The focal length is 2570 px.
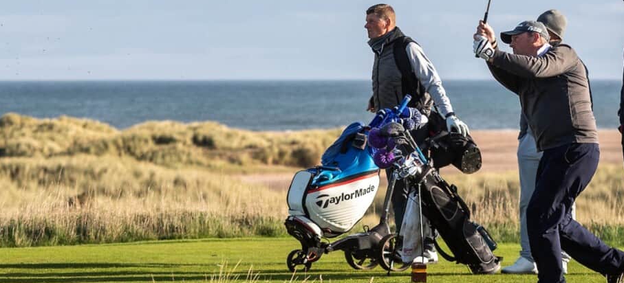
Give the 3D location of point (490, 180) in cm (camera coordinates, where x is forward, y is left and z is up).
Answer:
(6417, -445, -97)

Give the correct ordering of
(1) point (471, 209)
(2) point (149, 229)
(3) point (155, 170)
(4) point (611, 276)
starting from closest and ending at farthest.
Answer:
(4) point (611, 276) < (2) point (149, 229) < (1) point (471, 209) < (3) point (155, 170)

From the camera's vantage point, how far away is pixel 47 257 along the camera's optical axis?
23.9m

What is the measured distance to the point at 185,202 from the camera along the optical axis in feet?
129

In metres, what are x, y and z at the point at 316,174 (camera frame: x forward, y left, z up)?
(19.07, -0.04, -0.25)

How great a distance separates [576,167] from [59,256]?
876cm

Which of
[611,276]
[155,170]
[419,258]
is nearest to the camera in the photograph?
[611,276]

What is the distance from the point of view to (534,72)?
15831 mm

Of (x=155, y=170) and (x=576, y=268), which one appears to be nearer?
(x=576, y=268)

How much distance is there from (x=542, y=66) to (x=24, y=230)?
1471cm

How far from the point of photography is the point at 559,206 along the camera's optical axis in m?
16.4

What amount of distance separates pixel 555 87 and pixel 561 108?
144mm

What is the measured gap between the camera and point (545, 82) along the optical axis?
54.0 ft

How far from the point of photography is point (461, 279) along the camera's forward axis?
766 inches

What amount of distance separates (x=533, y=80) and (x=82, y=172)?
47801 millimetres

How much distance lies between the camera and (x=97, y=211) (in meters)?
31.8

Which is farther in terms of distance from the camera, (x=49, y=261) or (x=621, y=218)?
(x=621, y=218)

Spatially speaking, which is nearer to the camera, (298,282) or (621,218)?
(298,282)

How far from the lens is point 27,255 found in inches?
954

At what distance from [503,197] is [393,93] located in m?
30.3

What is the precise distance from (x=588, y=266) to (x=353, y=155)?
253 centimetres

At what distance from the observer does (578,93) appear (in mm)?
16517

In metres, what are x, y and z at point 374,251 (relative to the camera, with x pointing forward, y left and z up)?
(19.71, -0.48, -0.84)
